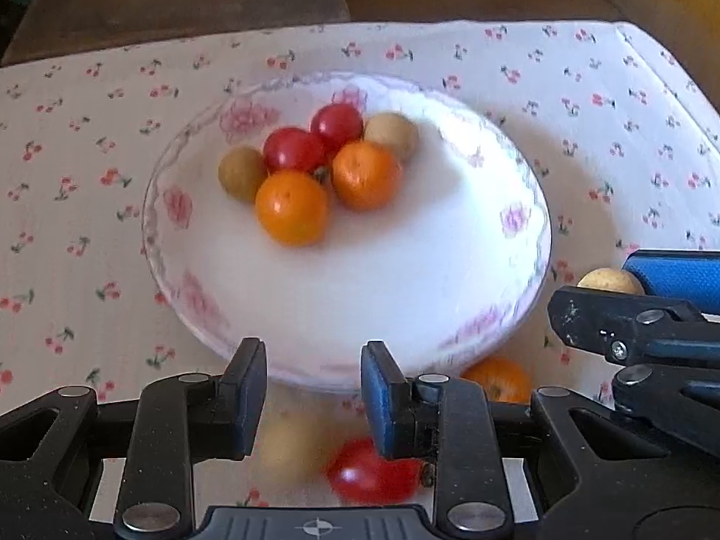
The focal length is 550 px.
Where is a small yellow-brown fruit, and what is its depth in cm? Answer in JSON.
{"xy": [243, 172], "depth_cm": 26.5}
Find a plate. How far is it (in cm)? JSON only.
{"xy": [435, 275], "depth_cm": 25.5}
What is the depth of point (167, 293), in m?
0.214
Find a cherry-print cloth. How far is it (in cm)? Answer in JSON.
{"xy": [1, 282], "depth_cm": 25.0}
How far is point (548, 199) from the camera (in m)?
0.293
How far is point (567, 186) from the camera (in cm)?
29.9
